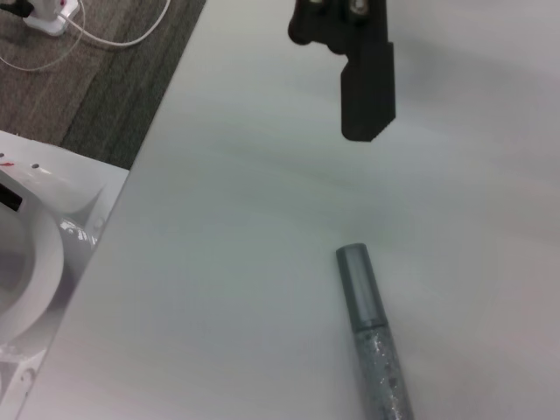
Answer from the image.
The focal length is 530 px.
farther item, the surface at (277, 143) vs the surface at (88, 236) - The surface at (88, 236)
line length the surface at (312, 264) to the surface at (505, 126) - 104 millimetres
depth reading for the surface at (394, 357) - 195 millimetres
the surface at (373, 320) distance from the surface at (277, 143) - 85 millimetres
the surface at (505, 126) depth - 231 millimetres
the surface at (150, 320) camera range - 207 millimetres
